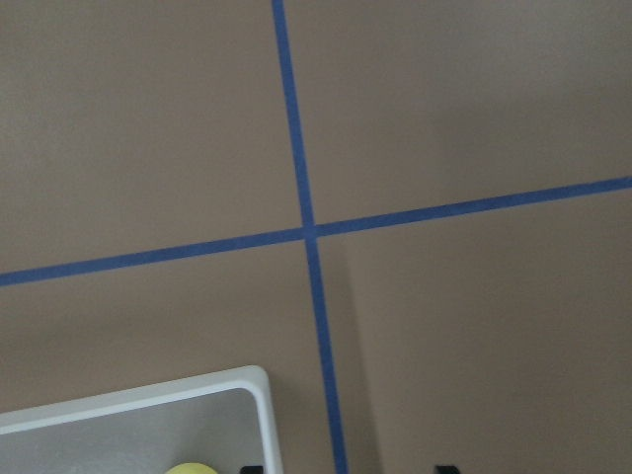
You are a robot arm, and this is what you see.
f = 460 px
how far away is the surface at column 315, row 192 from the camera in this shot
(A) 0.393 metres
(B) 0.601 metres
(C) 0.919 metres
A
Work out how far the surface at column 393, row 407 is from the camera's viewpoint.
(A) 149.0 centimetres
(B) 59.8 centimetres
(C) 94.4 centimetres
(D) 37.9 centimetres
D
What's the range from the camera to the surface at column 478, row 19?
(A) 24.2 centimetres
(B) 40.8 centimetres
B
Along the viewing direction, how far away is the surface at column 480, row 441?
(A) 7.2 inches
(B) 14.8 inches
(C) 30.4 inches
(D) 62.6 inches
B
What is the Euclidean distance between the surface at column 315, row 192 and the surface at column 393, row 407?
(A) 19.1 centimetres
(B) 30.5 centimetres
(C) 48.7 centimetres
A
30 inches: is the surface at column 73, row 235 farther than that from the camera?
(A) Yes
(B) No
B
